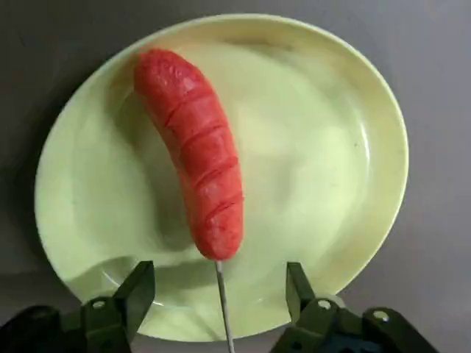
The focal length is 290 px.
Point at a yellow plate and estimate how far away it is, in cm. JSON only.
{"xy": [308, 161], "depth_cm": 16.0}
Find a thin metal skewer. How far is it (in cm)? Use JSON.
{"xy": [222, 301], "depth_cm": 16.2}
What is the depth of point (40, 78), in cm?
11.6
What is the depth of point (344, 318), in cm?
9.7
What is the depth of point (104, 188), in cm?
14.3
